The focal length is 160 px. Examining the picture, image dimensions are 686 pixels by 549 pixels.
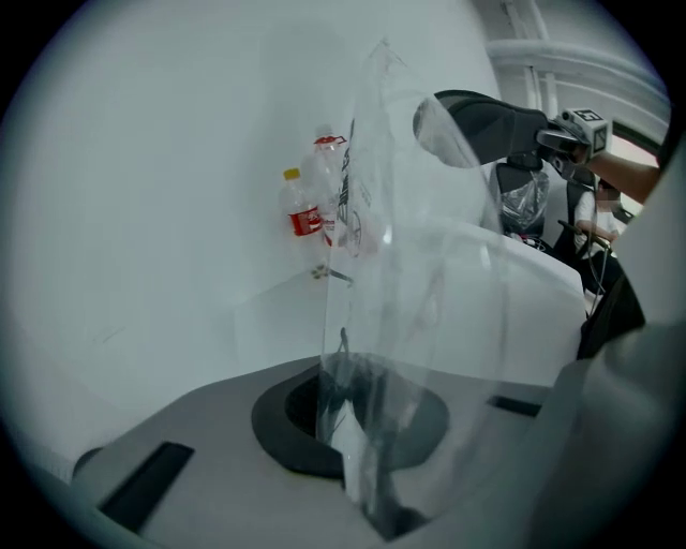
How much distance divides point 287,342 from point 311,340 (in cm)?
4.4

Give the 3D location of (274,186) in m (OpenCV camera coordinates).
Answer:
(-0.134, -0.171, 0.276)

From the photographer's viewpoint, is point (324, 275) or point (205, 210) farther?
point (324, 275)

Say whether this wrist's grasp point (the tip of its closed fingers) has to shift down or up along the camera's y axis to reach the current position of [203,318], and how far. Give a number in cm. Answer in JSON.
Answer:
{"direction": "down", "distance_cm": 4.7}

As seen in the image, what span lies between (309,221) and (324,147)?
0.147m

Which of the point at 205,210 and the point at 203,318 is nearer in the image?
the point at 205,210

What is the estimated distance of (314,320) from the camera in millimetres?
297

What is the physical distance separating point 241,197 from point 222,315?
10.30 inches

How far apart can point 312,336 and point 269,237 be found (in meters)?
0.217

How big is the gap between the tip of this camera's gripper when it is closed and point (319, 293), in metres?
0.249

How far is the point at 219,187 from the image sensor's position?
0.219 meters

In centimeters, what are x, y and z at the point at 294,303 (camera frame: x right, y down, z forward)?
(-10.9, 6.4, 33.9)

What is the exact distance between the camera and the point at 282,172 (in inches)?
10.67

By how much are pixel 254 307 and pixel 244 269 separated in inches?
3.60

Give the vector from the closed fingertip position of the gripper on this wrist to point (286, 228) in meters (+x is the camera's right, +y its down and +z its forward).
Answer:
(-0.131, -0.150, 0.218)

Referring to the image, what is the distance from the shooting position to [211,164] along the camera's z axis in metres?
0.194

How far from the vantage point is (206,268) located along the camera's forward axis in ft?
0.852

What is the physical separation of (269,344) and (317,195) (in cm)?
31.0

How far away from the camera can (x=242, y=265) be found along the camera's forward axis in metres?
0.309

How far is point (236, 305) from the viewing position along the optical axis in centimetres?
33.3

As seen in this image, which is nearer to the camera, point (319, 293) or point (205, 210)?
point (205, 210)

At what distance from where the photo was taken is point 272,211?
0.298 m

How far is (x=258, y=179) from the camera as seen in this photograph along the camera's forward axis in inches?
10.01

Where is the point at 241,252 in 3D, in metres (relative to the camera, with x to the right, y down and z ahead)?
(-0.209, -0.044, 0.297)
